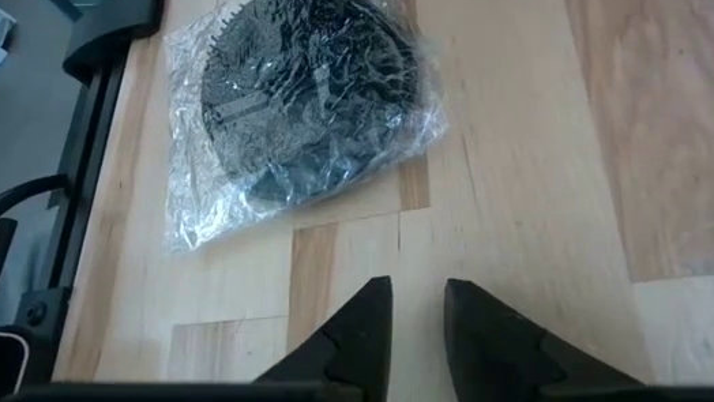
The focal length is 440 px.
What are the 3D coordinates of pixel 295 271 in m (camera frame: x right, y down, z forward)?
(-0.018, 0.021, 0.130)

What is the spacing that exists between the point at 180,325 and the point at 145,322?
0.016m

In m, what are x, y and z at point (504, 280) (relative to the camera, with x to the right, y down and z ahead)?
(0.035, 0.019, 0.104)

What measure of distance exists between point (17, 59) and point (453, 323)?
283.4 centimetres

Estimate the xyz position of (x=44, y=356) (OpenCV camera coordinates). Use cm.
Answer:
(-10.9, 5.4, 15.6)

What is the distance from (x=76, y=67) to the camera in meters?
0.226

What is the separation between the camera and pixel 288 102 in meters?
0.149

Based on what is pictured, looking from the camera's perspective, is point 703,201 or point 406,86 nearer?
point 703,201

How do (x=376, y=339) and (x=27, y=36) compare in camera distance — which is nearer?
(x=376, y=339)

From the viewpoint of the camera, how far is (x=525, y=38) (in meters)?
0.125

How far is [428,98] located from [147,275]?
113mm

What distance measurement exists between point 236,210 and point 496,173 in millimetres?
84

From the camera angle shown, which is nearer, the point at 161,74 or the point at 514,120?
the point at 514,120

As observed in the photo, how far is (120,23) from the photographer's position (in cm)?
21.1

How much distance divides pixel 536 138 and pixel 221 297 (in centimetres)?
10.3

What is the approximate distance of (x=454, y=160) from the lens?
121 millimetres

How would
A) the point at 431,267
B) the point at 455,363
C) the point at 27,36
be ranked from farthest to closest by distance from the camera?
the point at 27,36 > the point at 431,267 > the point at 455,363

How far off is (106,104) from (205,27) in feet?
0.194

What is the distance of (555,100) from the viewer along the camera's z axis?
0.114 m

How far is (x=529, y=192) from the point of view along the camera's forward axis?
0.356 ft

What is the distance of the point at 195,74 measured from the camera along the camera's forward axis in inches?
7.31

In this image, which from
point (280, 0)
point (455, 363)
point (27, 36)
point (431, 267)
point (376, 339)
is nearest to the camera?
point (376, 339)

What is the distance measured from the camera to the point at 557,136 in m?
0.111
